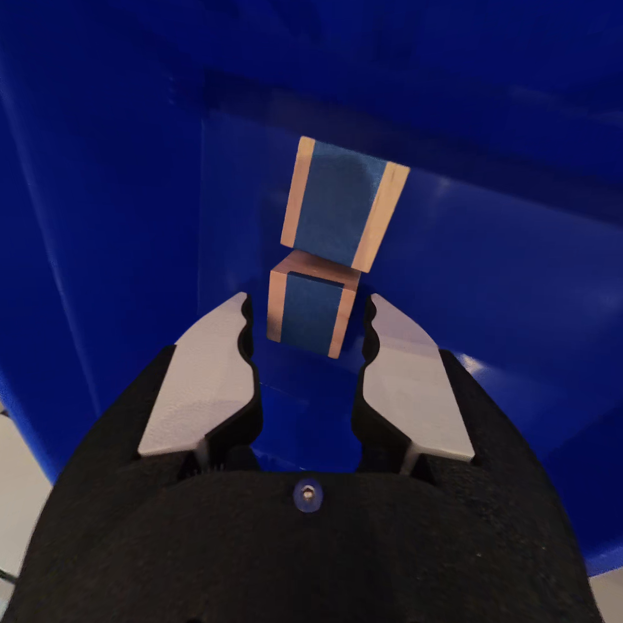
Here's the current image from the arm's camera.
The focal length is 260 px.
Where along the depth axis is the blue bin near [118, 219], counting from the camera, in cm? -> 10.8
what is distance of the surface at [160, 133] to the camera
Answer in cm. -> 11.2
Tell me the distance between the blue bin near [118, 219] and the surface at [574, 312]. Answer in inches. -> 8.5
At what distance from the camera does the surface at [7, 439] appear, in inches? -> 82.6
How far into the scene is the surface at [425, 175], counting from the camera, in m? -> 0.117
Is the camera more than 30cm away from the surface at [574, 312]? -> No.
